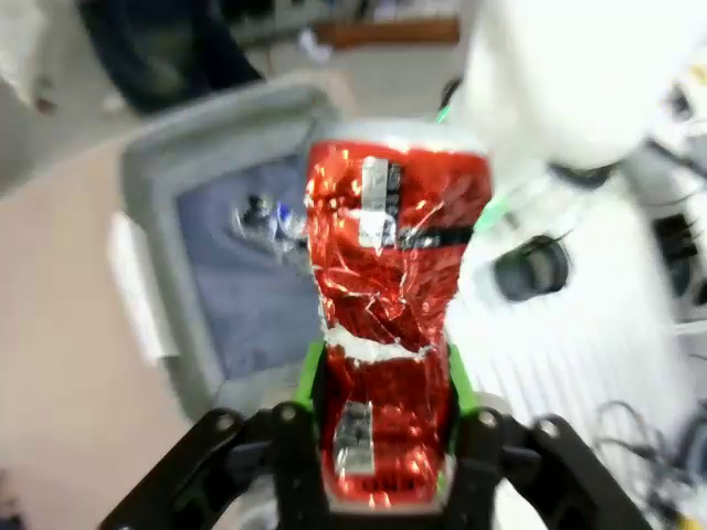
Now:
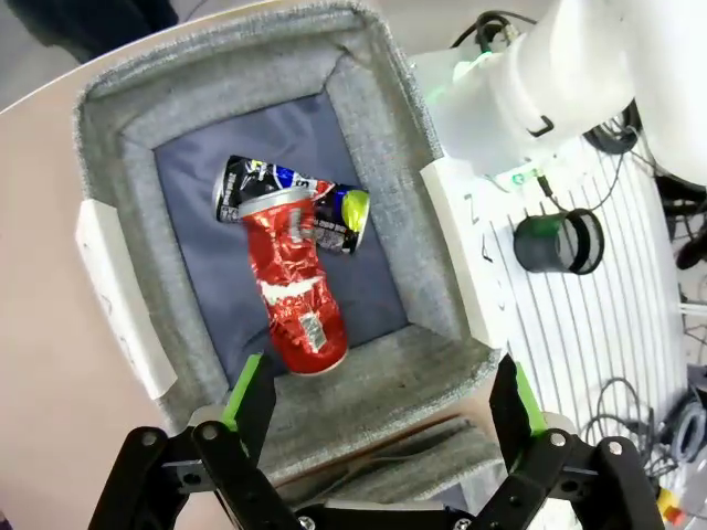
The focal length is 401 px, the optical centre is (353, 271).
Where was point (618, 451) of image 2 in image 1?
on the gripper
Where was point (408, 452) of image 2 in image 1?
hidden
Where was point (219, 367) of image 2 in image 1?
[218, 361]
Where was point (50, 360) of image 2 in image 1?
[85, 358]
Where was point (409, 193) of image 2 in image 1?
hidden
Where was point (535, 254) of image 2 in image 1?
[510, 283]
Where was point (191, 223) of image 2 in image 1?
[202, 251]
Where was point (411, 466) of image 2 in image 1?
hidden
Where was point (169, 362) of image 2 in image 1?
[175, 343]
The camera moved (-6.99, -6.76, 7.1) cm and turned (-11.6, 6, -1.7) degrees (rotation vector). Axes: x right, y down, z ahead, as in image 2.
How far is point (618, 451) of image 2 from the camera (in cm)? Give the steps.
Match in image 1: it moves with the camera, so can't triangulate
Depth by eye ≈ 8.3 cm
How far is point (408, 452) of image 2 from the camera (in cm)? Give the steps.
Match in image 1: hidden, so can't triangulate
Depth by eye ≈ 32.5 cm
